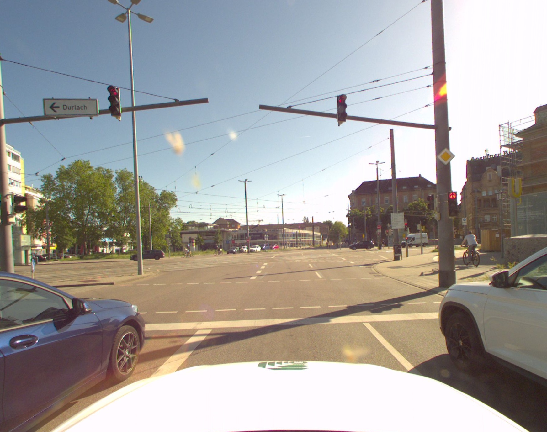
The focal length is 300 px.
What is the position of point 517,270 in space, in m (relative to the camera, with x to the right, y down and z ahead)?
(2.33, 0.51, 2.83)

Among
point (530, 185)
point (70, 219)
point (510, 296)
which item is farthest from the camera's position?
point (70, 219)

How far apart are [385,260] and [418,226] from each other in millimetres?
9462

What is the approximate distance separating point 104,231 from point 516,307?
8071 cm

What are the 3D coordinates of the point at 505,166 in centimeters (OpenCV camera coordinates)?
(2182, -453, 2887)

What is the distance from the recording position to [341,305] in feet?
24.2

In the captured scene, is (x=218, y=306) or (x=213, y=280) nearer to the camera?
(x=218, y=306)

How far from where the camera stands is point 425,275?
13.4 meters

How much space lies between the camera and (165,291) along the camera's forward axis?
10.5 meters

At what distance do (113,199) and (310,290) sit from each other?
2489 inches

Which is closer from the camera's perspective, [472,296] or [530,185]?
[472,296]

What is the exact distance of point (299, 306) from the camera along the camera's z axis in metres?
7.44

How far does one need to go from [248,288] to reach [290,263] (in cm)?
1263

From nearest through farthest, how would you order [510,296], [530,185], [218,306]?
1. [510,296]
2. [218,306]
3. [530,185]

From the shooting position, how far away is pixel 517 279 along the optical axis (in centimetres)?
293

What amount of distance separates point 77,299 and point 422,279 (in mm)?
12134

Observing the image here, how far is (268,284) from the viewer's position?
12.0 metres

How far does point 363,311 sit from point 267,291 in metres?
4.19

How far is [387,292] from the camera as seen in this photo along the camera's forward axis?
9227 mm

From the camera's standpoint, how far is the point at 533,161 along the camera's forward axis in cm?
2739

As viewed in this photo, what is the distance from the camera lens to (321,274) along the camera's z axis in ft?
50.7

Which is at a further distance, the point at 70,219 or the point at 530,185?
the point at 70,219

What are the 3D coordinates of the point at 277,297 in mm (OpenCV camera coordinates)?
(114, 2381, 8740)
